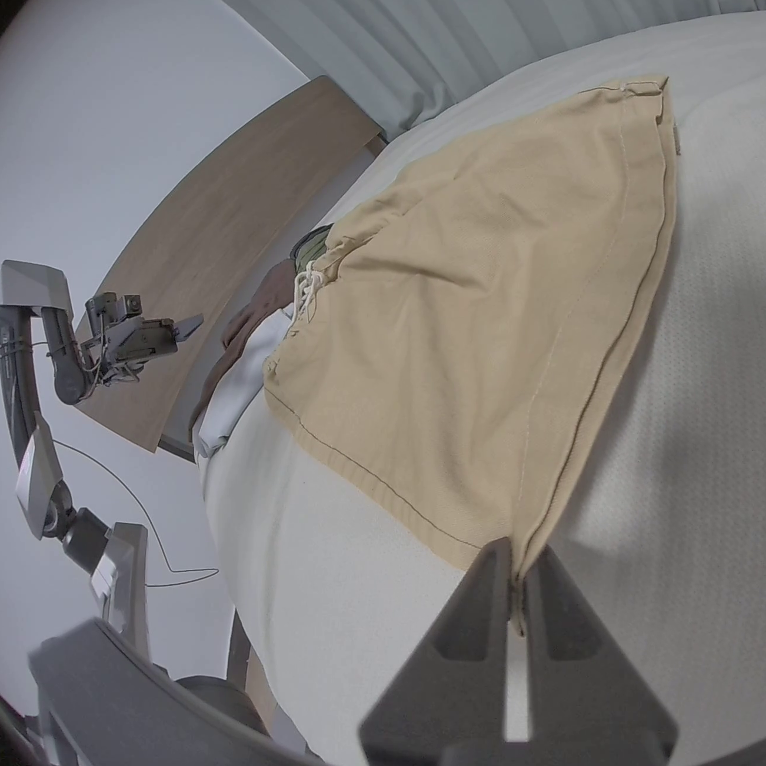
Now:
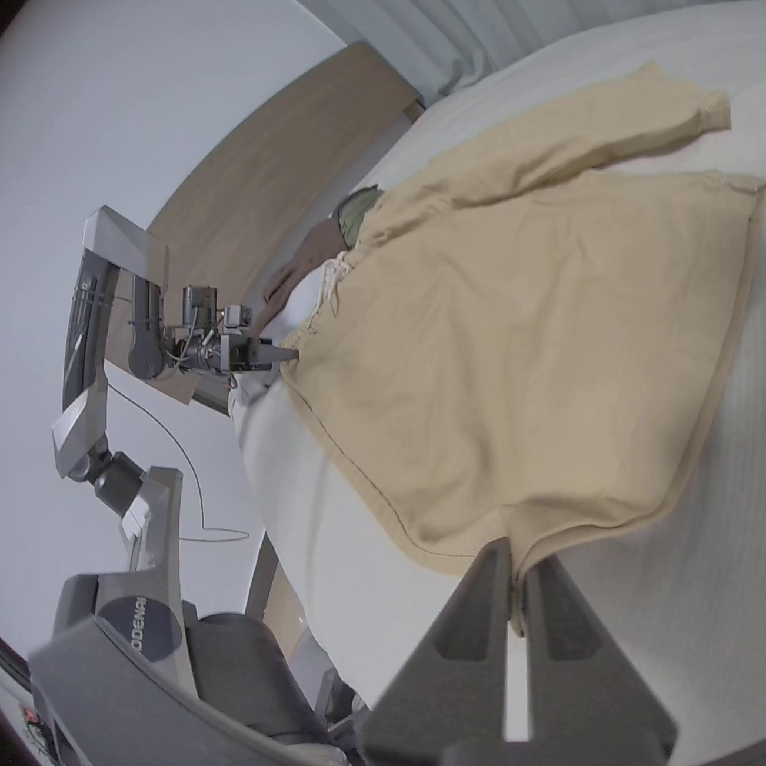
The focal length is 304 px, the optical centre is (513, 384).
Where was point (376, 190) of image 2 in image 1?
[333, 229]
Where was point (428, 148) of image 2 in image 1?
[385, 184]
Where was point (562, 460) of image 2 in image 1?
hidden
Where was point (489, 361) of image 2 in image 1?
[423, 435]
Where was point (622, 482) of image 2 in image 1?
hidden
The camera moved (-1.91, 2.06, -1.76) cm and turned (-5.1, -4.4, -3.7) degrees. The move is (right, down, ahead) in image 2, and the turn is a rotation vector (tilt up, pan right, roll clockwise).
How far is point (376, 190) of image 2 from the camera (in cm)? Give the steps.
Same point in image 1: (333, 229)
Lens distortion: too large to triangulate
Depth by eye ~ 52.2 cm
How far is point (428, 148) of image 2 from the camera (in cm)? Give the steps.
Same point in image 1: (385, 184)
Lens distortion: too large to triangulate
Depth by eye ~ 56.0 cm
